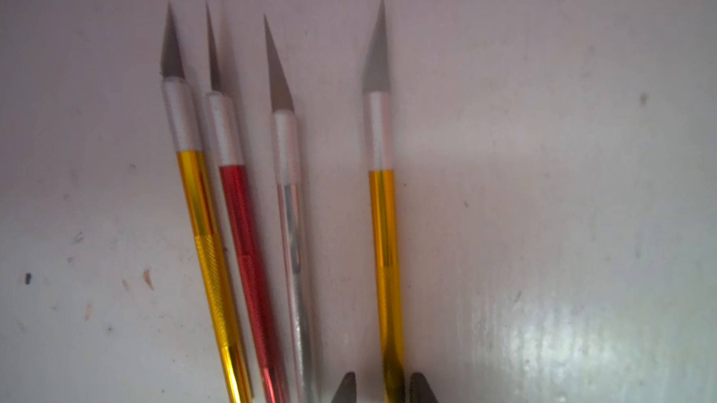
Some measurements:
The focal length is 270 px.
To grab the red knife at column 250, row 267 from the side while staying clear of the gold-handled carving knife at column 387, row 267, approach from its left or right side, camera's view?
Left.
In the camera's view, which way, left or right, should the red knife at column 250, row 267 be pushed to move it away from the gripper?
Left.
